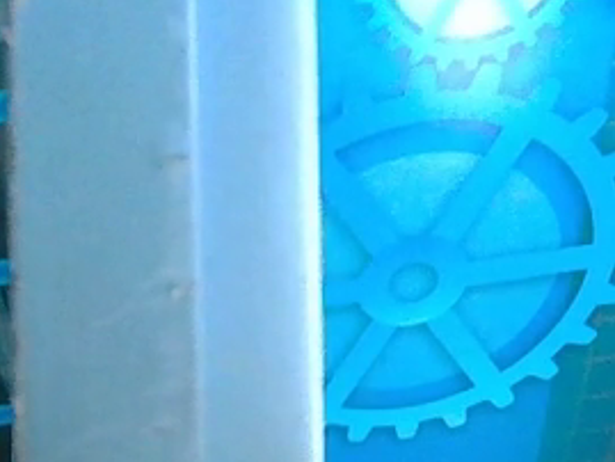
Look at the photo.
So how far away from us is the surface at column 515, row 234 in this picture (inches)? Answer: Maybe 22.0 inches.
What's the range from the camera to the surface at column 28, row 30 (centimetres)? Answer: Depth: 5.1 centimetres.
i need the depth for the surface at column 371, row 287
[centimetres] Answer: Its depth is about 56.3 centimetres.
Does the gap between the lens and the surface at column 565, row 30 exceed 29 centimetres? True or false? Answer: true
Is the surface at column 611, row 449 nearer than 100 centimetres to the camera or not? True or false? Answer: true
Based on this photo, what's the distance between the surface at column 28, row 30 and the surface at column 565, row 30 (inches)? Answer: About 18.5 inches.
